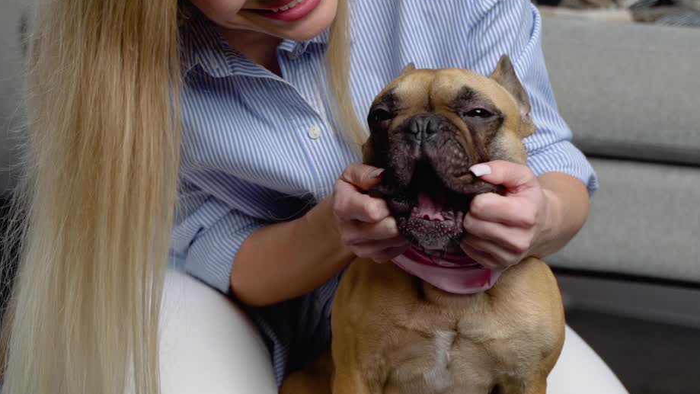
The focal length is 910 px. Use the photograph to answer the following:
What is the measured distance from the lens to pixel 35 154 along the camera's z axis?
1.17m

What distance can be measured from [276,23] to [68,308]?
42cm

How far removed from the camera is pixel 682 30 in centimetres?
169

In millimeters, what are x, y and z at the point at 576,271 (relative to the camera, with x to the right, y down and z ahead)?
(438, 144, 1742)

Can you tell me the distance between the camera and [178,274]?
51.1 inches

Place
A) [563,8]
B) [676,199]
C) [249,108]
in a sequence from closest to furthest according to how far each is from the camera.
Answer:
[249,108] < [676,199] < [563,8]

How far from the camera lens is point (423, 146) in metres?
0.89

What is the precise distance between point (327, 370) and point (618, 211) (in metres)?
0.72

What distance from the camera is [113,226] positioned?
1.10 m

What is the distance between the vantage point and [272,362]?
130 cm

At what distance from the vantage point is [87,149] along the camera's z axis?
3.60ft

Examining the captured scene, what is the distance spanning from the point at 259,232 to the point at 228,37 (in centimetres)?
26

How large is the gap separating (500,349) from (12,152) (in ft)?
3.93

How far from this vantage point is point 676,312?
5.34 feet

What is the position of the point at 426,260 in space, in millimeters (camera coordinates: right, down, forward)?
(82, 68, 976)

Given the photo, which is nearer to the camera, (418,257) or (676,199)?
(418,257)

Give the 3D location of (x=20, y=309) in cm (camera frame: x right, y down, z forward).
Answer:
(-41, 14, 117)

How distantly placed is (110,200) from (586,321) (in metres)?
1.77

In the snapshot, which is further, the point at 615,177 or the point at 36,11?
the point at 615,177

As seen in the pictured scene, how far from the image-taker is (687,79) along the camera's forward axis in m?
1.60

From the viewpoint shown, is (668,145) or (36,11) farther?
(668,145)

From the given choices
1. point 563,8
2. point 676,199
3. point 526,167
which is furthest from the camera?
point 563,8

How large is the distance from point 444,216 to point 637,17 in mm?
1303
